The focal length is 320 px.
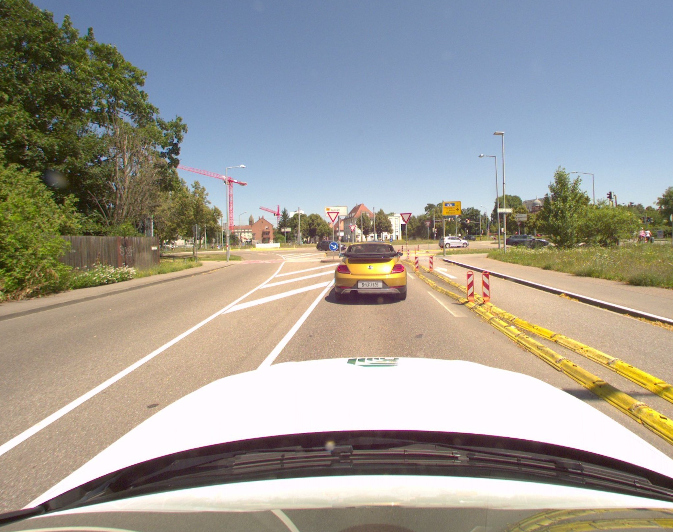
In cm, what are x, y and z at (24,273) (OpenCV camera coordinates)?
(-967, 17, 1113)

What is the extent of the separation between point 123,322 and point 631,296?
433 inches

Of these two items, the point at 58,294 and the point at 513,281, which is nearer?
the point at 513,281

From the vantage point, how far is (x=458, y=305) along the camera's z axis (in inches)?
279

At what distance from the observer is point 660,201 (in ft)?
220

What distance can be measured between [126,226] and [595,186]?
2085 inches

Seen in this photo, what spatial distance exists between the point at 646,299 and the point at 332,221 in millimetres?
17028

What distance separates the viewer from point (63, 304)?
10044 mm

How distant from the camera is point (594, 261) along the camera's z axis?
32.2 feet

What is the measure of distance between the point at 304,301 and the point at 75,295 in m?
8.23

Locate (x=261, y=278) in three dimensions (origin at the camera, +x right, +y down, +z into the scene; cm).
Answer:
(-318, 49, 1449)

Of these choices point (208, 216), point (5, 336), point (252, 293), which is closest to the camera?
point (5, 336)

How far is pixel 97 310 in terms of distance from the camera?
897cm

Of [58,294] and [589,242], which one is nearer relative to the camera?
[58,294]

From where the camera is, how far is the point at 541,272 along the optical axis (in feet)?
37.5

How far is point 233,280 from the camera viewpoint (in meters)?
14.2

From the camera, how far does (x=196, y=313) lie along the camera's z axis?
7.54 metres

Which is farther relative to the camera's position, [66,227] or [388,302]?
[66,227]

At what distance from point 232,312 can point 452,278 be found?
799 centimetres

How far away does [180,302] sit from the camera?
930cm

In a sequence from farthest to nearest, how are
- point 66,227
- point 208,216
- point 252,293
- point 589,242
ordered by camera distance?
point 208,216 → point 589,242 → point 66,227 → point 252,293

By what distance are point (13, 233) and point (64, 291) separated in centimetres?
234

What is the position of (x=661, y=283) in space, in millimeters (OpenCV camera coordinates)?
(8352, 455, 7379)
